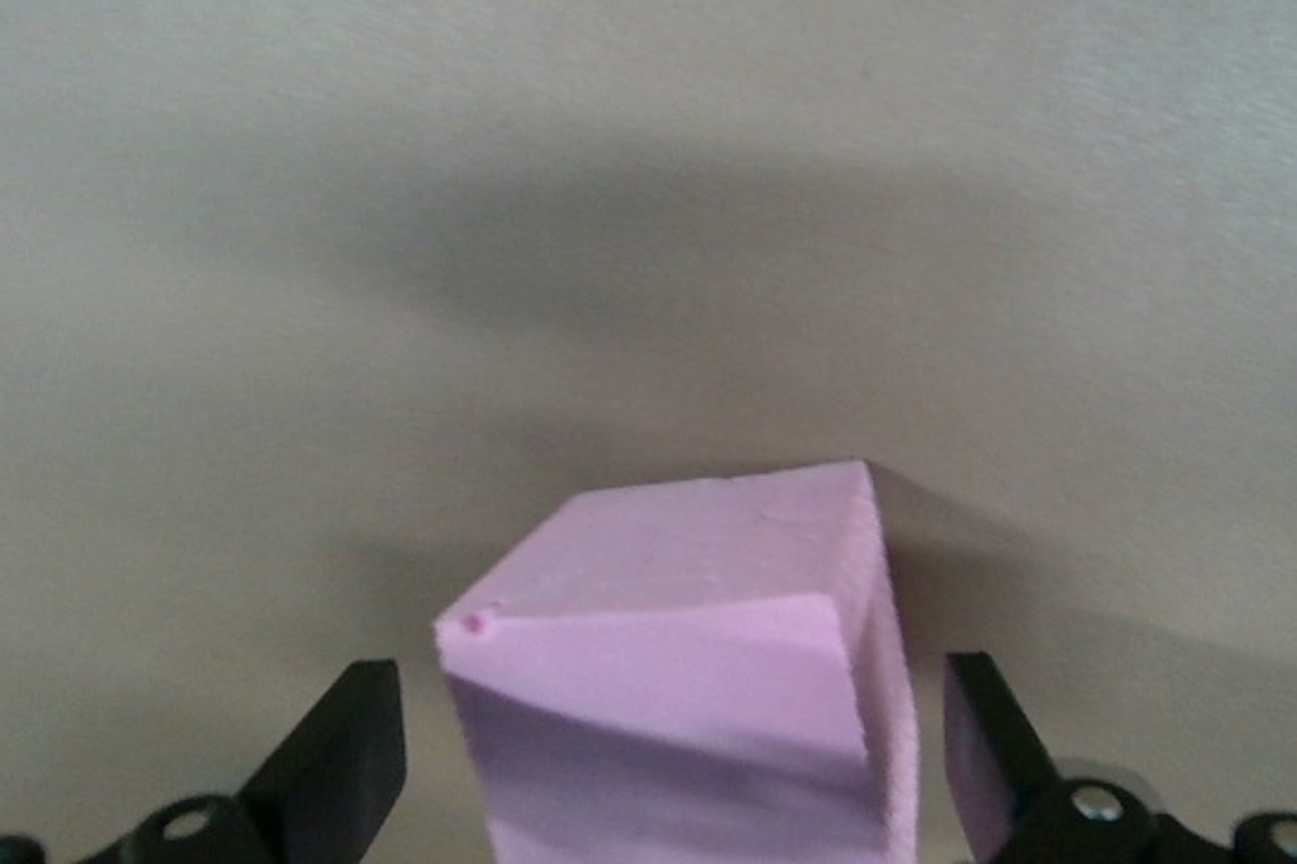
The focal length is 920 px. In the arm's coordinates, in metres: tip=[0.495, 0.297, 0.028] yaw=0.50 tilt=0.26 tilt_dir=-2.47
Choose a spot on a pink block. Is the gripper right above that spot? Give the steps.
Pink block: pixel (681, 710)
Going straight down, the gripper lands at: (675, 669)
Error right in the picture: about 0.012 m
Error up in the picture: about 0.014 m (measured in the arm's xy plane; from this camera angle, the point appears below the landing spot)
Picture right, in the arm's axes = (cos(yaw), sin(yaw)) = (cos(0.50), sin(0.50)) = (0.878, 0.479)
Picture up, in the arm's axes = (-sin(yaw), cos(yaw)) = (-0.479, 0.878)
Move = error right * picture right + error up * picture up = 0.012 * (0.878, 0.479) + 0.014 * (-0.479, 0.878) = (0.004, 0.018) m
Target = tip + move = (0.495, 0.297) + (0.004, 0.018) = (0.499, 0.315) m
Distance to move = sqrt(0.004^2 + 0.018^2) = 0.018 m
Lined up (within 0.02 m)? 0.018 < 0.02, so yes
